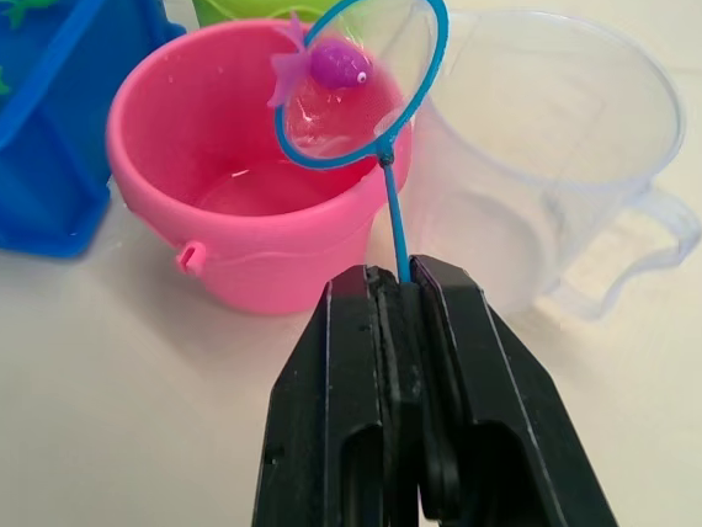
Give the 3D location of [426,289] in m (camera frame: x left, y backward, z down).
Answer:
(-0.012, -0.075, 0.004)

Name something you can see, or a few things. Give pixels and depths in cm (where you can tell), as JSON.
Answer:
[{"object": "net", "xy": [360, 88]}, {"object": "magenta-pink toy fish", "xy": [331, 65], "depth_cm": 18.5}]

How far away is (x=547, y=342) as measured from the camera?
0.241 metres

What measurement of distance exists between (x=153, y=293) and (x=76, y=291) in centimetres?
4.0

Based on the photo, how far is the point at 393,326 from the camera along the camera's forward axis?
0.227ft

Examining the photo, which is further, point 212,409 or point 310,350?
point 212,409

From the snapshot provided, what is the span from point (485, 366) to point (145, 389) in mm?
210

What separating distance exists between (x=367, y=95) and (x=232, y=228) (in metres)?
0.077

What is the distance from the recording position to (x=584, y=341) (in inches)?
9.55

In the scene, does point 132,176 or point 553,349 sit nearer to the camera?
point 132,176

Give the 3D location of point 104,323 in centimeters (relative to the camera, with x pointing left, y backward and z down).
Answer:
(12.5, -24.6, 3.0)

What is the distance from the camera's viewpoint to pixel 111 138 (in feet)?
0.605

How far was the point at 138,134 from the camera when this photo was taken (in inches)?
7.95

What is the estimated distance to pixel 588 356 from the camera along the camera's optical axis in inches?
9.39

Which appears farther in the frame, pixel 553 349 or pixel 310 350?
pixel 553 349

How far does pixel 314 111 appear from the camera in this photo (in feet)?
0.642

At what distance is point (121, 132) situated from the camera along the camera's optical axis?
186 mm

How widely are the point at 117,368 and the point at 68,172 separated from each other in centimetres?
9.7
